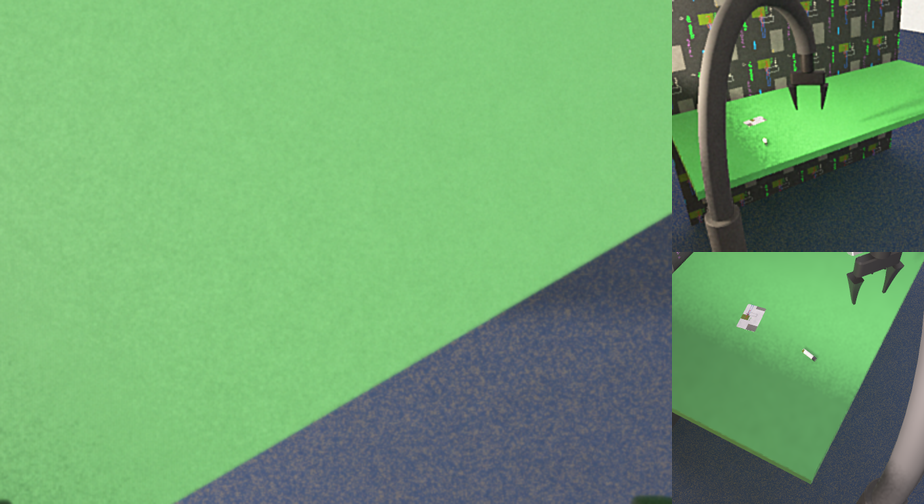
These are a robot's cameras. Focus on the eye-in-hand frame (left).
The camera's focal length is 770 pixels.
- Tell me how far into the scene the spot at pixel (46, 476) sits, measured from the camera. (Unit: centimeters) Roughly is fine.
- 26 cm
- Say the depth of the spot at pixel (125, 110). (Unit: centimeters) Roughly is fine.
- 20 cm
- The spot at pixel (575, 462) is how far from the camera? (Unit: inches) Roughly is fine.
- 44 in
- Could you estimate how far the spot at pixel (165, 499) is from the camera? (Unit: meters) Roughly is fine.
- 0.26 m
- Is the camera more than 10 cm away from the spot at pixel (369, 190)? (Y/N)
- Y
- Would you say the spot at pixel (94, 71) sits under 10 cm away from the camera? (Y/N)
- N
